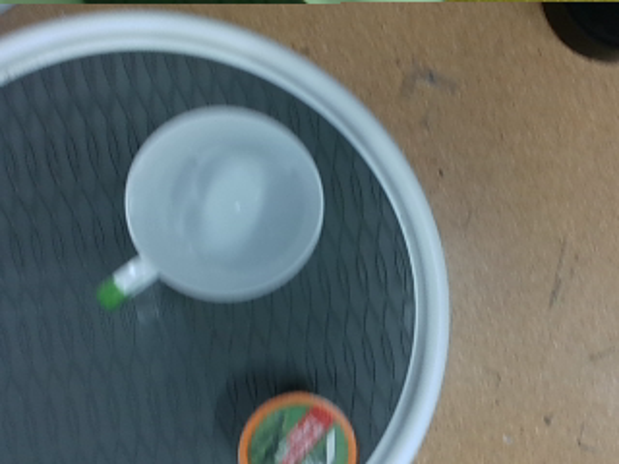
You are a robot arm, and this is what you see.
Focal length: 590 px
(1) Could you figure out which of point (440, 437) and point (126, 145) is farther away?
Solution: point (440, 437)
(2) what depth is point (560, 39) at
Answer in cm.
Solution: 49.9
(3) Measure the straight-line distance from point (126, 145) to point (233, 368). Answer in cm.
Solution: 12.4
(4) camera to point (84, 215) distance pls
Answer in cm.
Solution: 29.7
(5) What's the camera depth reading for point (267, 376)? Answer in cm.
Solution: 30.1
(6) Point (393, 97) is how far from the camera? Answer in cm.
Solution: 48.6
